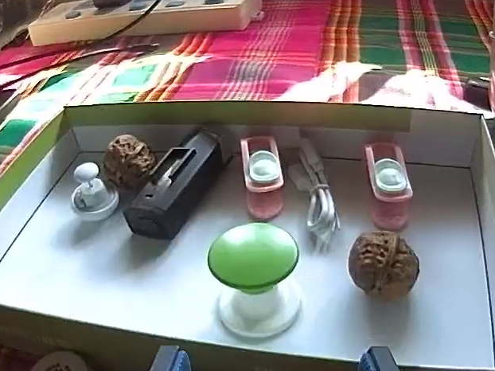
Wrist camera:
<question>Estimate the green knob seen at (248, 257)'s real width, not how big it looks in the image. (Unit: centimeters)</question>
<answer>3.2 cm.</answer>
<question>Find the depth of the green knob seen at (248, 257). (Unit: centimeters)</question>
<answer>17.5 cm.</answer>
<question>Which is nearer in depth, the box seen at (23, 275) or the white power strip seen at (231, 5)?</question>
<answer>The box.</answer>
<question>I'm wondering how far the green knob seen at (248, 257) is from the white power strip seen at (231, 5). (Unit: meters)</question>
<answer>0.318 m.</answer>
